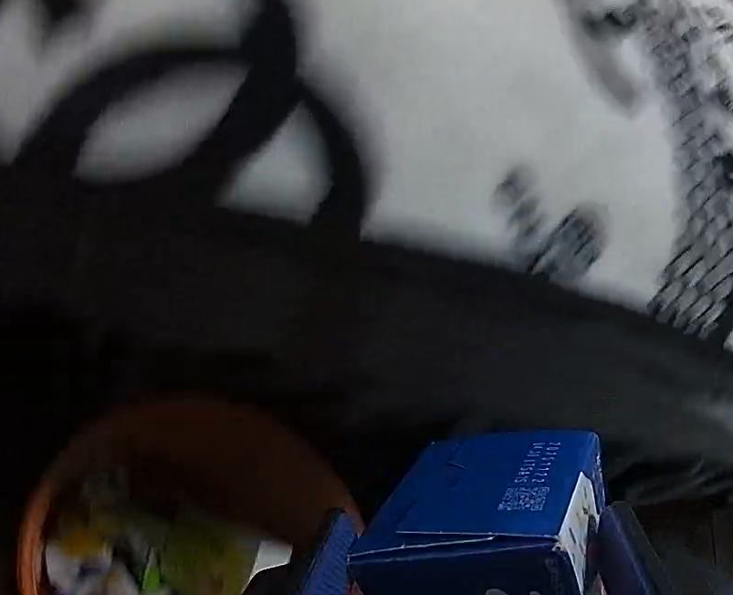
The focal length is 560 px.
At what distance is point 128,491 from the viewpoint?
44.6 centimetres

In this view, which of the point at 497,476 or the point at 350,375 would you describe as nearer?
the point at 497,476

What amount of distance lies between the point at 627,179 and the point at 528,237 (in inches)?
2.42

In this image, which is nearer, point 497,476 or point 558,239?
point 497,476

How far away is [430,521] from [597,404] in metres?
0.259

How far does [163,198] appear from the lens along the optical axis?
0.387 feet

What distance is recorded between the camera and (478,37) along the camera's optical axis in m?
0.156

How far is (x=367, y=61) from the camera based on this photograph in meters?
0.135

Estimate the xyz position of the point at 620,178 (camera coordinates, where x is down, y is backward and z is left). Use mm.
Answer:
(-49, -200, -96)

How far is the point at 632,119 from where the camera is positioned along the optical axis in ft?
0.675

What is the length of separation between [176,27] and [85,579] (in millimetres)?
462

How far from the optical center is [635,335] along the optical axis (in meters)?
0.234

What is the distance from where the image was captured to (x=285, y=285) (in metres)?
0.205

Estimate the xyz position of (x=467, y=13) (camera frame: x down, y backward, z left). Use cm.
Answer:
(-8.7, -15.3, -2.6)

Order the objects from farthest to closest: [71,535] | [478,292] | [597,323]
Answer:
[71,535], [597,323], [478,292]

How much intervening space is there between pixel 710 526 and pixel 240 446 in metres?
1.434

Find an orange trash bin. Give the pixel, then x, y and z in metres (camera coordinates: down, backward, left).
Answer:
(38, 517), at (0.108, -0.253, 0.186)

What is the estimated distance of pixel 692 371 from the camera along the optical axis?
0.294 metres
